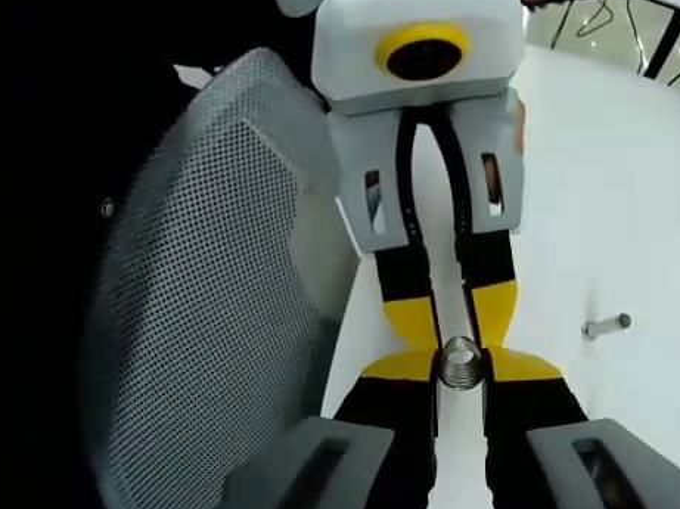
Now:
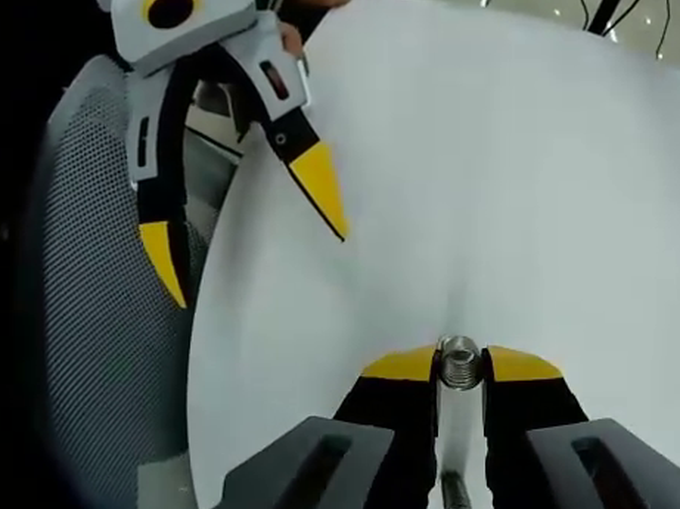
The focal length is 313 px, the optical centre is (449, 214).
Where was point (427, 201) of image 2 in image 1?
[568, 223]
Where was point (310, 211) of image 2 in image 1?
hidden
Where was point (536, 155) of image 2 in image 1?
[637, 190]
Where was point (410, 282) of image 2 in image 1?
[563, 285]
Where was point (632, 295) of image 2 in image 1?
out of view
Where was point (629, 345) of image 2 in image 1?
out of view
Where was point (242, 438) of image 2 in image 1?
hidden
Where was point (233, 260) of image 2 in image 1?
hidden
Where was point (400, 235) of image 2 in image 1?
[552, 248]
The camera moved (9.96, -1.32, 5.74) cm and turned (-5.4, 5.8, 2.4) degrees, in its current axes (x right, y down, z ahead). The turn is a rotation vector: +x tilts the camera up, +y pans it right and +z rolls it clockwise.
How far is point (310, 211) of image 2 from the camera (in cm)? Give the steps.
In image 1: hidden, so can't triangulate
Depth by eye ~ 22.1 cm
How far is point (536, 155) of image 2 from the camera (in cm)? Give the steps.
In image 1: (637, 190)
Lens distortion: too large to triangulate
Depth by eye ~ 25.8 cm
